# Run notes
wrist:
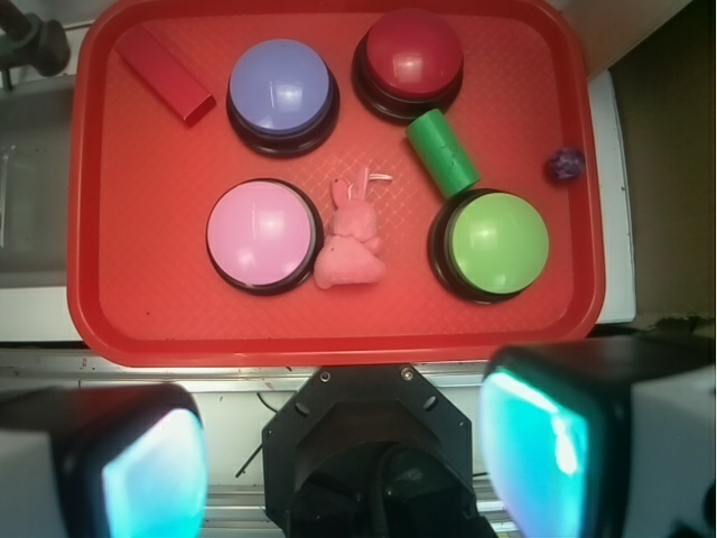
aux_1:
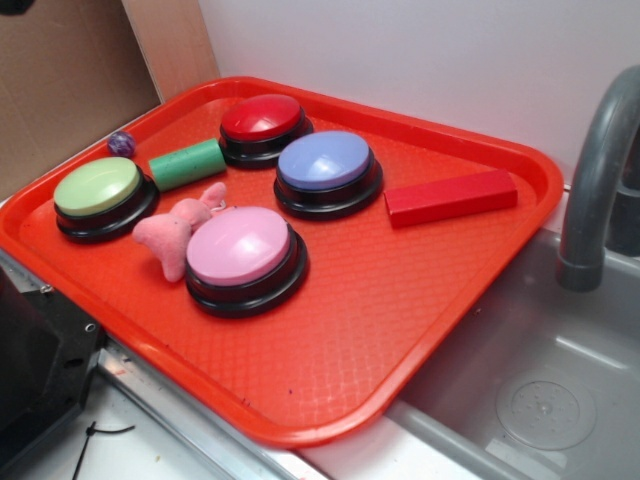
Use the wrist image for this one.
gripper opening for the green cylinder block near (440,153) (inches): 1.1
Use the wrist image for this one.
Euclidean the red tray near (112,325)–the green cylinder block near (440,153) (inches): 10.7
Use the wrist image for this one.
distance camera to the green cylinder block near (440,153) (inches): 10.2
